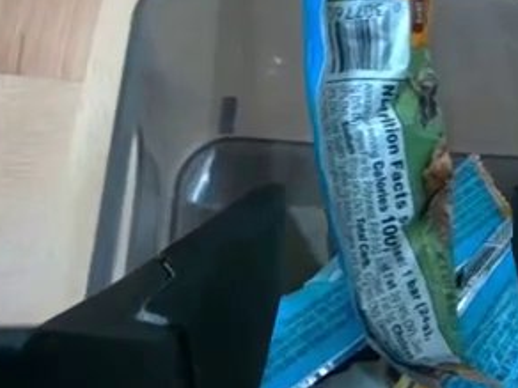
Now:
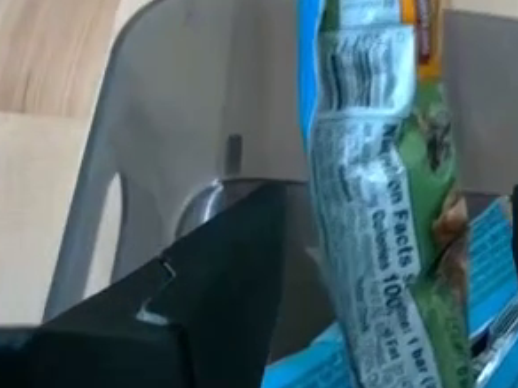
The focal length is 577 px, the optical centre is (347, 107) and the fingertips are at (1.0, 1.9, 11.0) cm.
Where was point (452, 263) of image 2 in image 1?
[439, 207]
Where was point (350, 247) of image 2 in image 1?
[352, 192]
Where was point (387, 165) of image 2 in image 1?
[385, 121]
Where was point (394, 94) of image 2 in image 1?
[391, 59]
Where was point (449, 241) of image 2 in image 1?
[437, 189]
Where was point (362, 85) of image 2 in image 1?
[363, 50]
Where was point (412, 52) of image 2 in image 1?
[407, 21]
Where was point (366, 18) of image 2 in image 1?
out of view
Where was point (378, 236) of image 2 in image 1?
[378, 183]
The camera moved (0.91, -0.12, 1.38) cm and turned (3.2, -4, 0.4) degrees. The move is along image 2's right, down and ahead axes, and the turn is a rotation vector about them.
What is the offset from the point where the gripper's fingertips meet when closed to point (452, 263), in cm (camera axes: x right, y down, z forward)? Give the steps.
Match in image 1: (439, 207)
Lens distortion: small
With the camera's turn undone = (439, 207) rotated by (-3.2, 4, -0.4) degrees = (483, 241)
Shift in x = 483 - 452 = 31 px
Pixels from centre = 483 - 347 = 136 px
Depth = (focal length * move right - pixels from centre * move ahead) / shift = (577 * 0.91 - 136 * 1.38) / 31 = (525.07 - 187.68) / 31 = 337.39 / 31 = 10.9 cm
Right of the camera = (x - centre x) * depth / focal length = (452 - 347) * 10.9 / 577 = 2.0 cm
Down from the camera = (y - centre y) * depth / focal length = (263 - 107) * 10.9 / 577 = 2.9 cm
From the fingertips = (right, down, depth) - fingertips = (2.0, 2.9, 10.9) - (1.0, 1.9, 11.0) = (1.0, 1.0, -0.1) cm
Is that point where the fingertips would close? yes
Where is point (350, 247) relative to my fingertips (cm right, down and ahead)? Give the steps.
Match in image 1: (352, 192)
Lens distortion: small
With the camera's turn undone = (352, 192) rotated by (-3.2, 4, -0.4) degrees = (393, 225)
Shift in x = 393 - 350 = 43 px
Pixels from centre = 393 - 347 = 46 px
Depth = (focal length * move right - pixels from centre * move ahead) / shift = (577 * 0.91 - 46 * 1.38) / 43 = (525.07 - 63.48) / 43 = 461.59 / 43 = 10.7 cm
Right of the camera = (x - centre x) * depth / focal length = (350 - 347) * 10.7 / 577 = 0.1 cm
Down from the camera = (y - centre y) * depth / focal length = (247 - 107) * 10.7 / 577 = 2.6 cm
From the fingertips = (right, down, depth) - fingertips = (0.1, 2.6, 10.7) - (1.0, 1.9, 11.0) = (-0.9, 0.7, -0.3) cm
Is that point where the fingertips would close? yes
